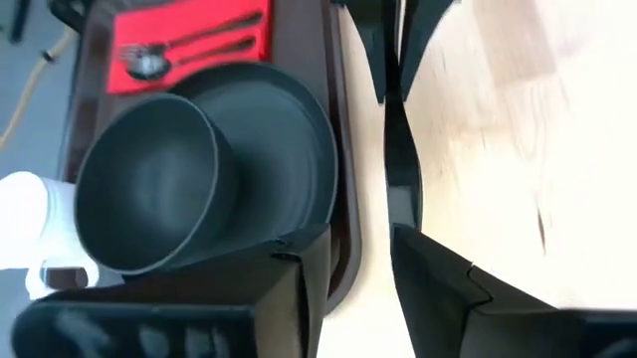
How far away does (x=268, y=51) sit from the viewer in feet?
1.166

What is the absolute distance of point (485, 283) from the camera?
65 millimetres

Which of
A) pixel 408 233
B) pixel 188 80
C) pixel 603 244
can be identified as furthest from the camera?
pixel 188 80

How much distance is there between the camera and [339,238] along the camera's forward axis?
26.6 centimetres

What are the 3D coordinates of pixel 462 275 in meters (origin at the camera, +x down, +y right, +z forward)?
(0.020, 0.030, 0.068)

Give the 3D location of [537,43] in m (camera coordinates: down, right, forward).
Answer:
(-0.120, 0.186, 0.275)

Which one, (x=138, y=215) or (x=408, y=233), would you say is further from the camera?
(x=138, y=215)

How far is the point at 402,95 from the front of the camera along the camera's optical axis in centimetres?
22.2

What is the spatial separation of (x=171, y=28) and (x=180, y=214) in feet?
0.842

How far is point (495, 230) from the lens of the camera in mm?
247

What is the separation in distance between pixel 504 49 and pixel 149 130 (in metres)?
0.334

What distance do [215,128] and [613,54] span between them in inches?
12.73

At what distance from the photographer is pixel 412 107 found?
0.963 ft

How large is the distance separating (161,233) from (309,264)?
260 millimetres

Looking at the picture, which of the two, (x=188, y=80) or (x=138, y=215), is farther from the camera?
(x=188, y=80)

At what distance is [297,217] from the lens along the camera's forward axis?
279 mm

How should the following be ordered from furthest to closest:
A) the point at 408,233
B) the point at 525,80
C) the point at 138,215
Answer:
the point at 138,215
the point at 525,80
the point at 408,233

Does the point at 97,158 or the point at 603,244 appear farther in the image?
the point at 97,158

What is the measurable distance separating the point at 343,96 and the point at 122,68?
1.034 ft

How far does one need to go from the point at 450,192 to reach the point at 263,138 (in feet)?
0.601

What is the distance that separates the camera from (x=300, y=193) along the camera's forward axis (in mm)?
288

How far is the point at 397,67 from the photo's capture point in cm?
21.8

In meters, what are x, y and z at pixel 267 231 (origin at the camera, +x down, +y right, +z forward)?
(0.043, -0.048, 0.288)
